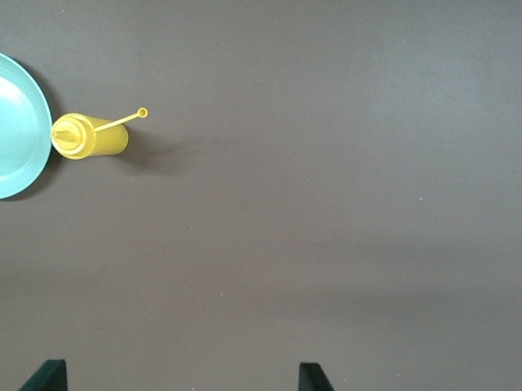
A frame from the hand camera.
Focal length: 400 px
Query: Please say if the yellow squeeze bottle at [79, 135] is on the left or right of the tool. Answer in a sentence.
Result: To line up with the yellow squeeze bottle at [79, 135], the gripper must shift left.
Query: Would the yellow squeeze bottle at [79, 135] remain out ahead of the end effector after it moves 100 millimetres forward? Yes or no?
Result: Yes.
